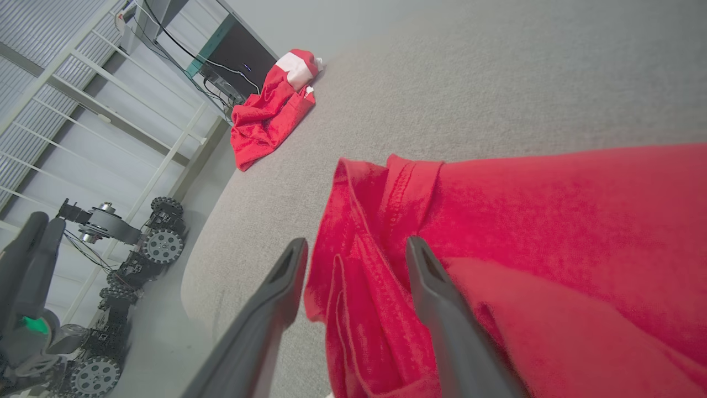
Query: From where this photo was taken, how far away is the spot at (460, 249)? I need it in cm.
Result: Approx. 11cm.
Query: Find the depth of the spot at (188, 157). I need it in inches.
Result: Approx. 84in.
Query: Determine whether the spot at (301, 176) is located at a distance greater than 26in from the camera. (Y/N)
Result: N.
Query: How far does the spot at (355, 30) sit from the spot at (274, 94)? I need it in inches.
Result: Approx. 17in.
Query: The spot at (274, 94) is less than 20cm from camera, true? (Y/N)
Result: N.
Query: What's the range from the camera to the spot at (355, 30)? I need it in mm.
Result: Approx. 710mm.
